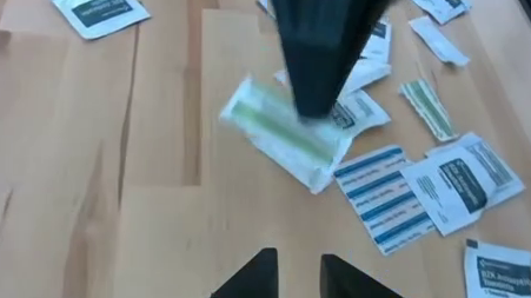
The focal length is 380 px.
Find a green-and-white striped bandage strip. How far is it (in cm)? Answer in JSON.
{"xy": [416, 91], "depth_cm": 28.8}
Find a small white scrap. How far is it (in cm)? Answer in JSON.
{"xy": [444, 50], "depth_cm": 31.7}
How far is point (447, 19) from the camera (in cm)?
33.8
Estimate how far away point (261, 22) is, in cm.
29.2
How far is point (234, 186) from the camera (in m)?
0.224
